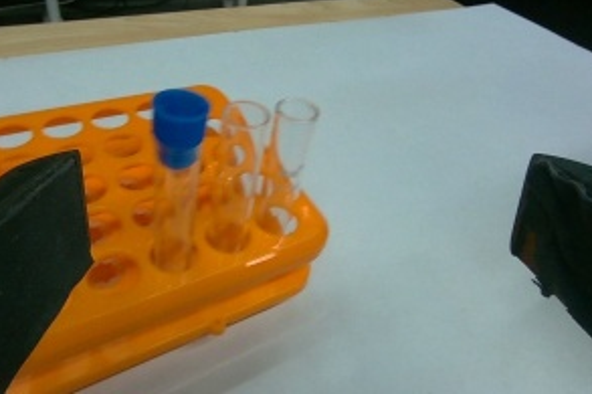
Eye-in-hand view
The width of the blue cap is 1.4 cm.
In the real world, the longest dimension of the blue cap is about 2.2 cm.
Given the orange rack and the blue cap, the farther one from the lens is the orange rack.
